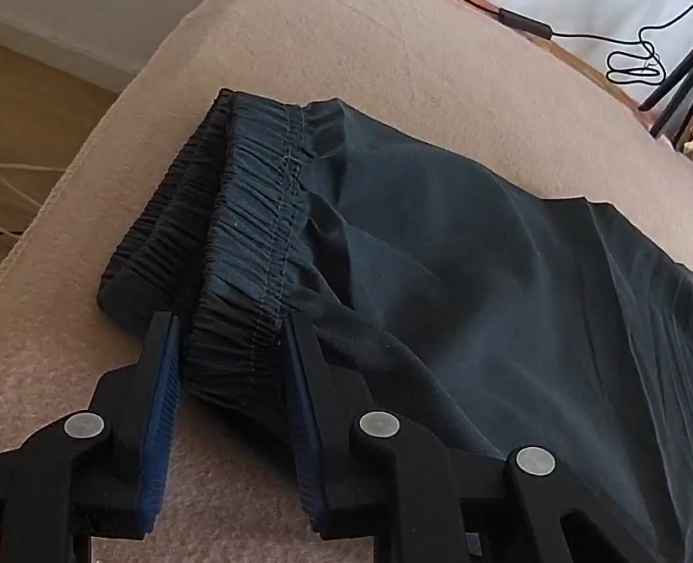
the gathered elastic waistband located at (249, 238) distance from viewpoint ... 138 mm.
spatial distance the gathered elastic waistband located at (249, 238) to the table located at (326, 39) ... 186 mm.
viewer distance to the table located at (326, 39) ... 274 mm.
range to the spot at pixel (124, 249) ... 138 mm.
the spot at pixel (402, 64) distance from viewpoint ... 297 mm.
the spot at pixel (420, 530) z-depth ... 63 mm.
